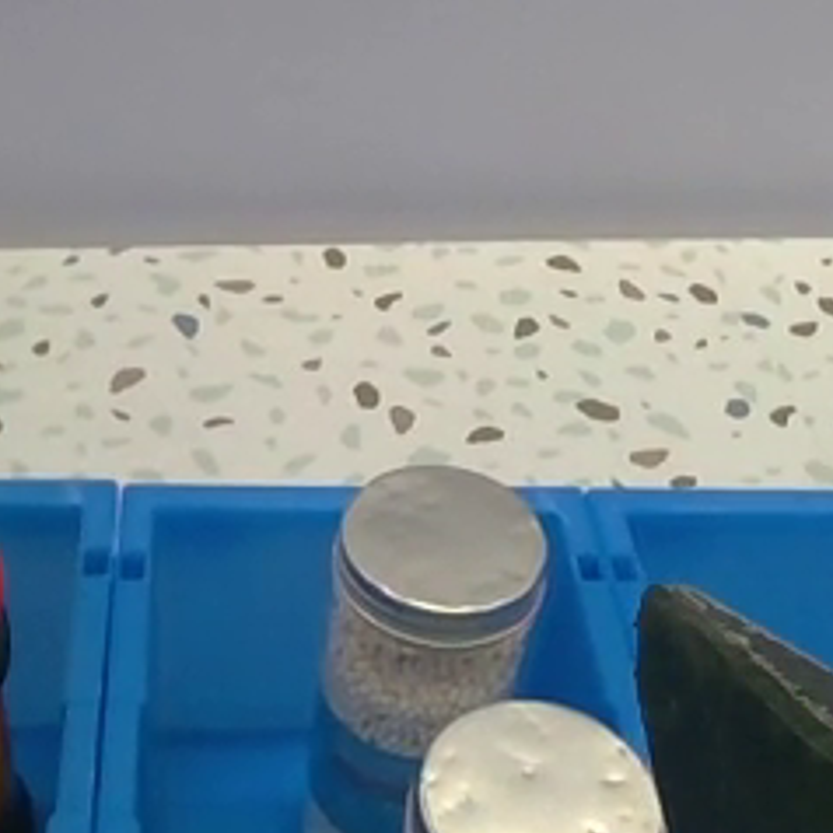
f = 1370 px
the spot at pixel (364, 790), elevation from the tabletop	0.07 meters
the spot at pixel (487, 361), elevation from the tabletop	0.00 meters
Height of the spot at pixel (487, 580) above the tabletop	0.15 meters
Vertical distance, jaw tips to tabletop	0.30 meters
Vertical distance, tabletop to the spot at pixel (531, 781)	0.15 meters
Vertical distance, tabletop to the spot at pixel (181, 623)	0.06 meters
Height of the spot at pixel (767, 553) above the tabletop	0.10 meters
